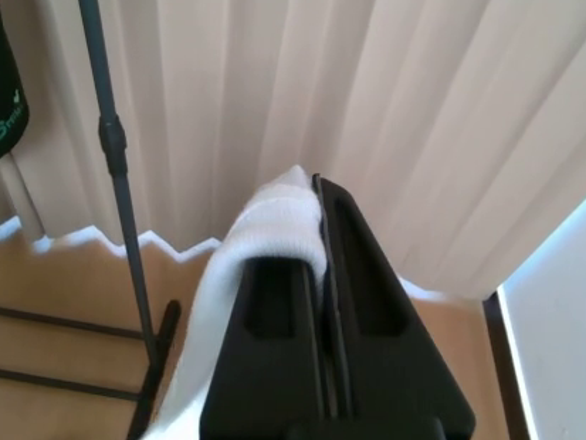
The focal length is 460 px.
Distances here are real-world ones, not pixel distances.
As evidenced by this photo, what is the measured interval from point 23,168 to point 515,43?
3.839ft

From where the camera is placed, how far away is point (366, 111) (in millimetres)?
1017

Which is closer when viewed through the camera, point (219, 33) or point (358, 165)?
point (219, 33)

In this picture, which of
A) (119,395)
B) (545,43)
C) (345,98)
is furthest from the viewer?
(119,395)

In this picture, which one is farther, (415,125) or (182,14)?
(415,125)

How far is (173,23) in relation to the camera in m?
0.886

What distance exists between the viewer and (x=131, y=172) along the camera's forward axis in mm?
1267

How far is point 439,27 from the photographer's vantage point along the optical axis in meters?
0.858

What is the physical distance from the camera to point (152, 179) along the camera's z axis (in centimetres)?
127.5

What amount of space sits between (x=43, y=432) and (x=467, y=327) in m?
1.220

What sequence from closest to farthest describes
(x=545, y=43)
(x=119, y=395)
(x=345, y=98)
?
1. (x=545, y=43)
2. (x=345, y=98)
3. (x=119, y=395)

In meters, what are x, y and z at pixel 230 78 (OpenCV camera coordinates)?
(-0.139, -0.315, 1.027)

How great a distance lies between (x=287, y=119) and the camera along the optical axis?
3.480 feet

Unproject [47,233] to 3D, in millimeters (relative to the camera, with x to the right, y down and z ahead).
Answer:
(-755, 42, 1395)

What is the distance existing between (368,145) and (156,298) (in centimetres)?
76.0

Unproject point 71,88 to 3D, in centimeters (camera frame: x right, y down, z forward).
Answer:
(-49.4, -29.3, 101.0)

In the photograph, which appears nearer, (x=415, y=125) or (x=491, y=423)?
(x=415, y=125)

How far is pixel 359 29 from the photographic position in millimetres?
877

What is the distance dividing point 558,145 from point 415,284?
63.1 centimetres

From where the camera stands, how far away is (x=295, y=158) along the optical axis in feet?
3.817

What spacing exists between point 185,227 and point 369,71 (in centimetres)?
72.0

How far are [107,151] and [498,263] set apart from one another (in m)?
1.145

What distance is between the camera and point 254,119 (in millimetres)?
1063
